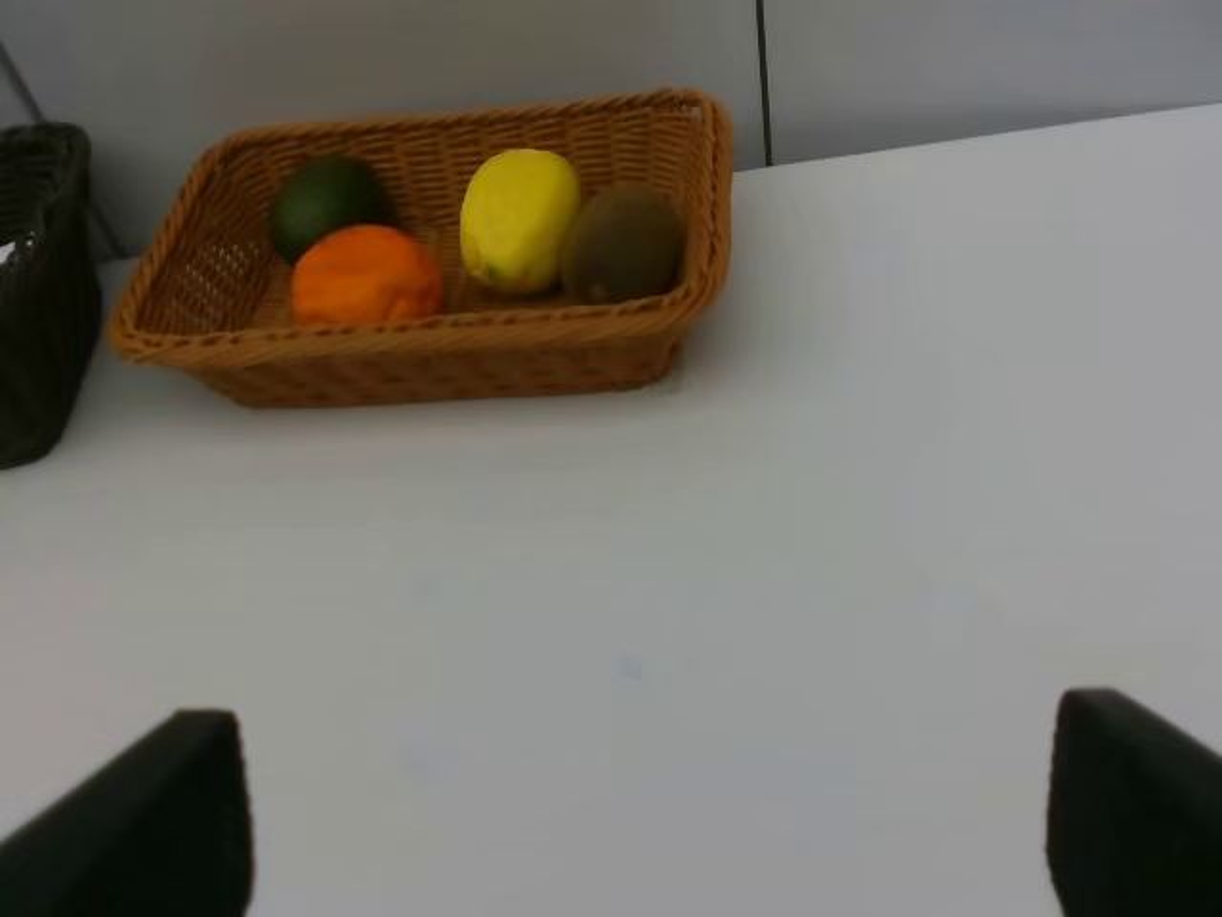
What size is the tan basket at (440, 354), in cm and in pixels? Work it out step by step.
Actual size: about 28.8 cm
Edge pixels: (132, 275), (730, 234)
Apparent size = sqrt((730 - 132)^2 + (275 - 234)^2) = 599 px
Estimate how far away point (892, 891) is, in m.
0.376
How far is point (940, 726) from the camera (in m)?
0.412
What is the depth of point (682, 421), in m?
0.530
